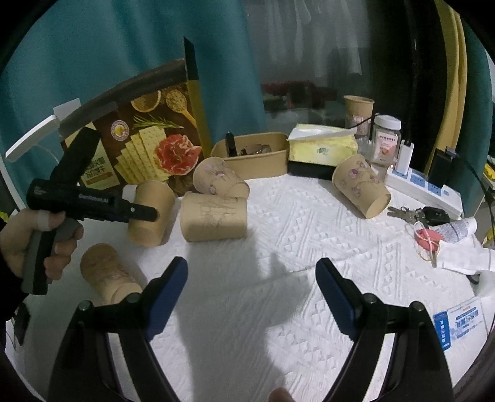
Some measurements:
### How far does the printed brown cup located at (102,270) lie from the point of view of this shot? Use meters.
I'd say 0.174 meters.

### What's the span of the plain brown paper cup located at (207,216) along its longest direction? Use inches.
Probably 3.3 inches.

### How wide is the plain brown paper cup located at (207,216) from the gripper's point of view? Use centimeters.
I'd put it at 5.9 centimeters.

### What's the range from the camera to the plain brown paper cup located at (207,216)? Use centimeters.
Around 23.2 centimeters.

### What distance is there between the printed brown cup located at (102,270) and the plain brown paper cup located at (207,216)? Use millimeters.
approx 158 millimeters

